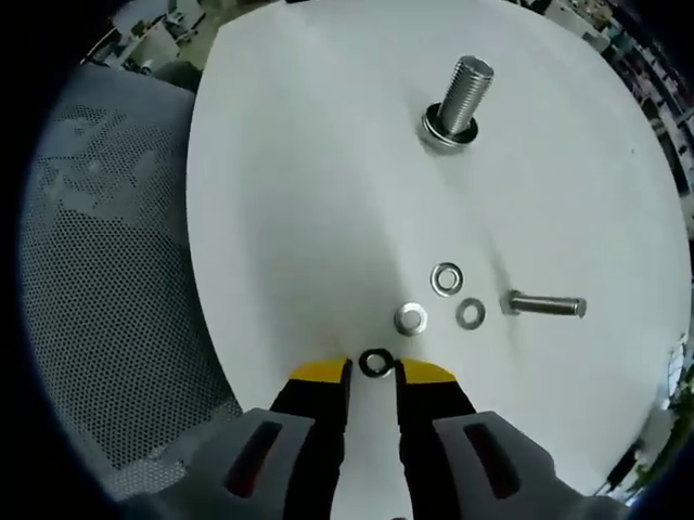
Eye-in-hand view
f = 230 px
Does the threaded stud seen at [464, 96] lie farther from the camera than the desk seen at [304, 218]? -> no
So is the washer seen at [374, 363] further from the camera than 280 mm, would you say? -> no
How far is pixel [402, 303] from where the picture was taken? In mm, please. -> 123 mm
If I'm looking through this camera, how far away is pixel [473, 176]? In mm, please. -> 130 mm
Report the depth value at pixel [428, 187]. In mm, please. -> 130 mm
